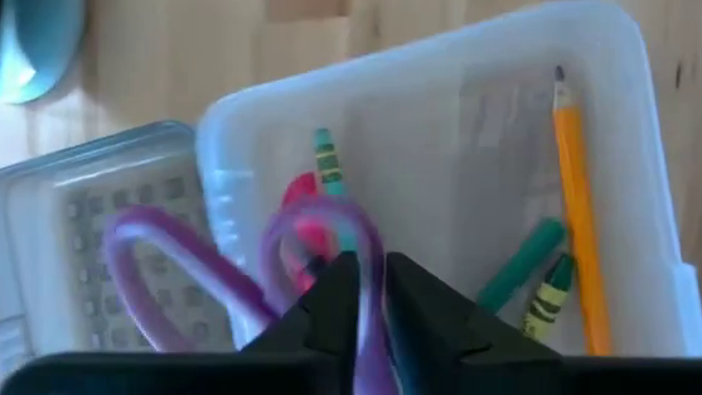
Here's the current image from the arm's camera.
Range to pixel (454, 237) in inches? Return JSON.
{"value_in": 5.9}
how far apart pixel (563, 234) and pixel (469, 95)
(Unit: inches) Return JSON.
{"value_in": 2.2}
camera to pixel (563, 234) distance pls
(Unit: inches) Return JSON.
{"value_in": 5.3}
